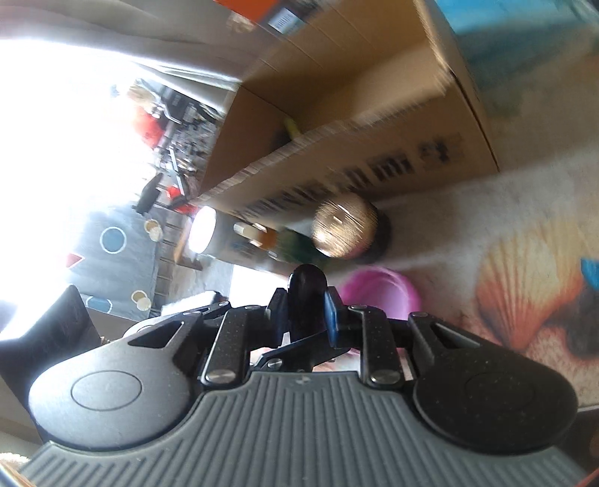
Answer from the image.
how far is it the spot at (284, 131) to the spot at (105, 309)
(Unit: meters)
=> Taking depth into account, the spot at (284, 131) and the spot at (105, 309) are 2.3 m apart.
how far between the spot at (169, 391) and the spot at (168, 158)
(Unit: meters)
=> Measured point to point, the spot at (169, 391) and the spot at (168, 158) are 2.1 m apart.
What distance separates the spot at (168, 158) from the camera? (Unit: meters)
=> The spot at (168, 158) sits 1.8 m from the camera.
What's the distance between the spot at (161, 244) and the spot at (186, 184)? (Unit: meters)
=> A straight line from the spot at (161, 244) to the spot at (186, 184) would be 0.9 m long.
